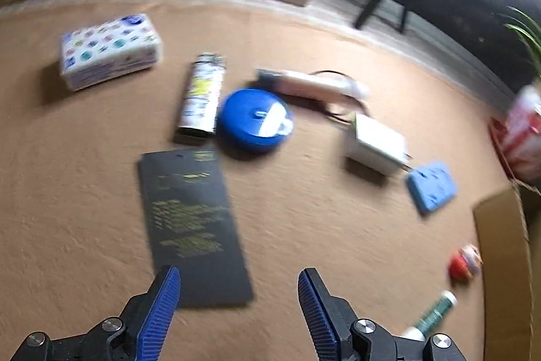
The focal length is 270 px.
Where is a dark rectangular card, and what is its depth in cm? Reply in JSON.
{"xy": [187, 206], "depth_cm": 15.9}
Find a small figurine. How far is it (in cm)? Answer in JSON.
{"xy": [466, 264], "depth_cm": 17.9}
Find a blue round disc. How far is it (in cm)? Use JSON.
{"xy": [253, 117], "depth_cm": 17.9}
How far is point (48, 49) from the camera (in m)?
0.182
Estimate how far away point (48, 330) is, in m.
0.114
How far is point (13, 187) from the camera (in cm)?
13.6
